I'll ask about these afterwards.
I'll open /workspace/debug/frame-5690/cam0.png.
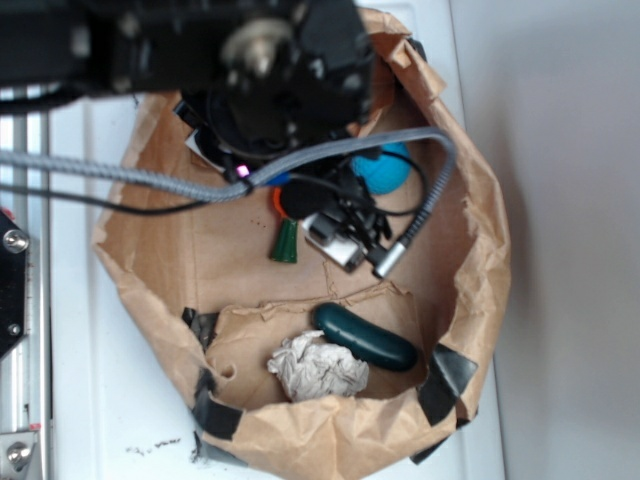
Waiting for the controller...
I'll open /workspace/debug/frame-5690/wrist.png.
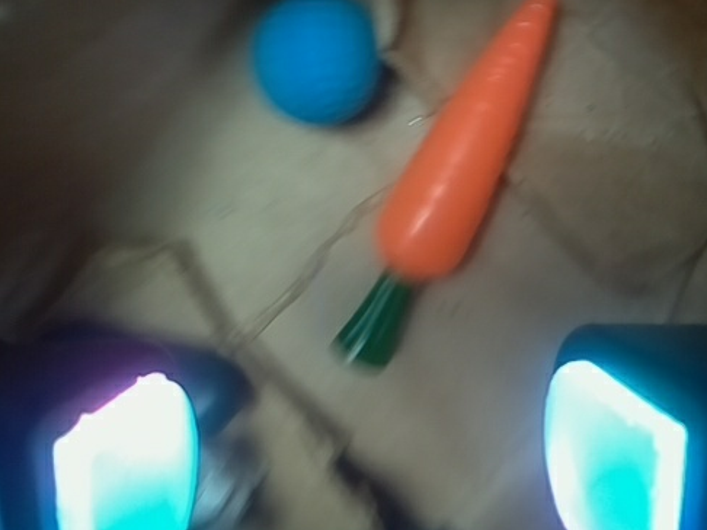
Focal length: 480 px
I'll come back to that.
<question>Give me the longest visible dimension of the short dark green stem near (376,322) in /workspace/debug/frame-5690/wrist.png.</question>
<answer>About 0.031 m</answer>
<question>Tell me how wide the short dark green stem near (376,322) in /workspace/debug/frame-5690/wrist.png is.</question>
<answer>About 0.016 m</answer>
